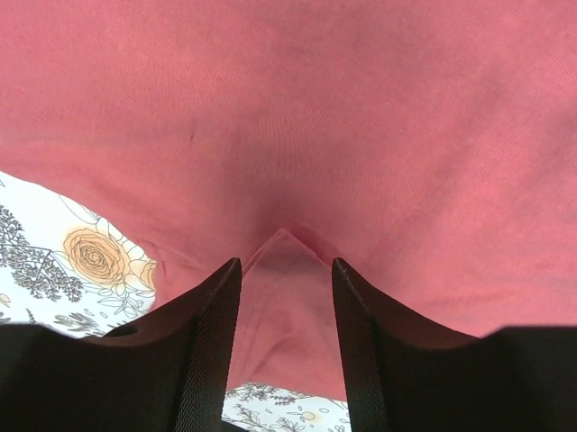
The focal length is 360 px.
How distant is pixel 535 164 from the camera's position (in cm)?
13.6

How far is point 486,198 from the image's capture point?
14.6 centimetres

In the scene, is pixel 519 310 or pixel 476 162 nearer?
pixel 476 162

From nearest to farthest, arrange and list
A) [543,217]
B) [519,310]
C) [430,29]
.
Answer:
[430,29]
[543,217]
[519,310]

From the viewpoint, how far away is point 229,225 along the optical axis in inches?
6.85

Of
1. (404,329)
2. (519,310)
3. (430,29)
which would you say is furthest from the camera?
(519,310)

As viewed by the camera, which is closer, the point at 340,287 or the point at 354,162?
the point at 340,287

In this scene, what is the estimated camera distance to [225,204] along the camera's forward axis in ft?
0.552

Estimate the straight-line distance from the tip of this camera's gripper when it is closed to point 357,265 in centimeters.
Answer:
4.3

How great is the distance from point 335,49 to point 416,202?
7.1 cm

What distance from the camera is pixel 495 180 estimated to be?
5.57 inches

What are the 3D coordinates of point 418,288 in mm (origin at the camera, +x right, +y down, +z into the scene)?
(64, 34, 174)

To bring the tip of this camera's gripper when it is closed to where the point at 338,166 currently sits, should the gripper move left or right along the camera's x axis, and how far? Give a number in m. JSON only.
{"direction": "right", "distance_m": 0.022}

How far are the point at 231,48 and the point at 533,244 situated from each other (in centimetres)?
15.0

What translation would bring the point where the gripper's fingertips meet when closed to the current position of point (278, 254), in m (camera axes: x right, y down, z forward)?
(-0.004, -0.003, 0.021)

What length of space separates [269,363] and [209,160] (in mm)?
123

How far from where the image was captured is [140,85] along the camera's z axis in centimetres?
14.6

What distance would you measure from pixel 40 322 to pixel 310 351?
0.186 metres

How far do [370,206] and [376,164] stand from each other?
20 millimetres

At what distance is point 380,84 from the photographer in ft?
0.429

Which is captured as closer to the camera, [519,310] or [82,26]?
[82,26]

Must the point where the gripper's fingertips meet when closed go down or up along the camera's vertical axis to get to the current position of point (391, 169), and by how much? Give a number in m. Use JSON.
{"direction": "up", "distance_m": 0.040}

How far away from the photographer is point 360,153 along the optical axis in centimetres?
14.5

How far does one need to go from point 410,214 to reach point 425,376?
11.4 centimetres

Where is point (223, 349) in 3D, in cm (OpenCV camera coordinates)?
(-2.0, 3.9, 10.7)

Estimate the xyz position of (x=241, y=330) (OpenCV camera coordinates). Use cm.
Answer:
(-2.6, 6.0, 19.2)

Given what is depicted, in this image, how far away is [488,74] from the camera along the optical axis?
12.4cm
